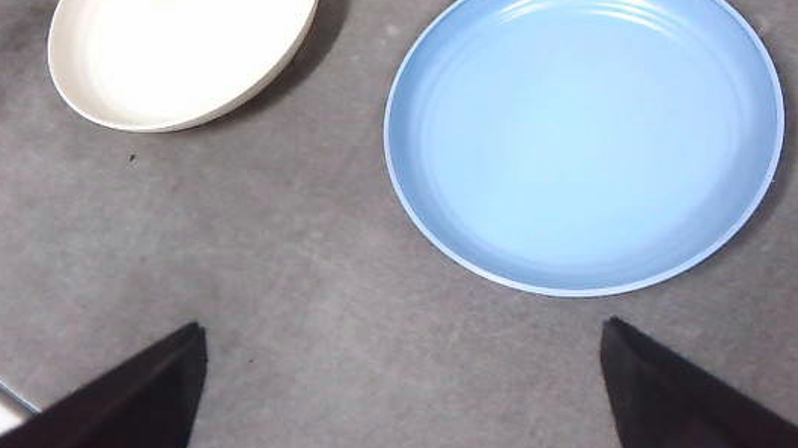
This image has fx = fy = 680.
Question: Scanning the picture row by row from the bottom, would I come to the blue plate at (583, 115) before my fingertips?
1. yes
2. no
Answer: 2

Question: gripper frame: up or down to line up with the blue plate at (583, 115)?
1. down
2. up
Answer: 1

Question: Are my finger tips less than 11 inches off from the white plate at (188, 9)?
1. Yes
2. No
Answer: 2

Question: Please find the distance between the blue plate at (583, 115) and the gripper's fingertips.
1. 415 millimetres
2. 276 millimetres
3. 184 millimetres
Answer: 2

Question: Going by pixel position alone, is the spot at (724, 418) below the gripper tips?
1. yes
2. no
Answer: 1

